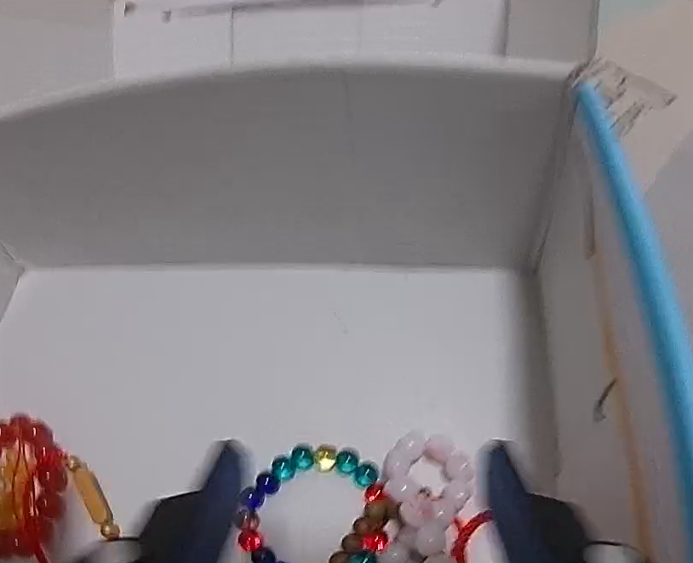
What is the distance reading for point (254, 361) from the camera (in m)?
0.251

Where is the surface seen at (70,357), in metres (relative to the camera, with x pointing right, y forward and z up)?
(-0.156, 0.265, -0.040)

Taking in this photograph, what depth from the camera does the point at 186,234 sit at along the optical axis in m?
0.275

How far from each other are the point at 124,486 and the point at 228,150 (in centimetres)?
16.1

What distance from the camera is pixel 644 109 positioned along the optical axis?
39.1 centimetres

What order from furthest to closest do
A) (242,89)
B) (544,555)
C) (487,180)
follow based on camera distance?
(487,180) → (242,89) → (544,555)

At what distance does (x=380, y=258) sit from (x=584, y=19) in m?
0.156

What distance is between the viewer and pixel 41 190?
0.255 m

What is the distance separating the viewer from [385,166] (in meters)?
0.228

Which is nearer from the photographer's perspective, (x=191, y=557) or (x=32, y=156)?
(x=191, y=557)

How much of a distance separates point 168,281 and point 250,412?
0.101 m

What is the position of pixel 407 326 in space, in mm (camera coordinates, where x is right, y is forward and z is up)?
(30, 255, -22)

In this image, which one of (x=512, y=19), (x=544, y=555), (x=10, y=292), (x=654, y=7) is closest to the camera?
(x=544, y=555)

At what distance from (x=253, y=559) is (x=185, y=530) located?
12.6cm

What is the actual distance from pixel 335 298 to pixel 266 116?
0.101 meters

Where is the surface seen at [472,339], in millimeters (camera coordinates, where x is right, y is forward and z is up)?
(60, 246, -28)

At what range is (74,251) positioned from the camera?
29.3cm

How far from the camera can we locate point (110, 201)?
0.850 feet

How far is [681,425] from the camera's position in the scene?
96 millimetres

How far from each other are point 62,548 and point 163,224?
0.174m

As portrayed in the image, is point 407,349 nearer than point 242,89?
No

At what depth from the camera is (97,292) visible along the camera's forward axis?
0.293 metres

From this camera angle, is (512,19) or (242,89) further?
(512,19)
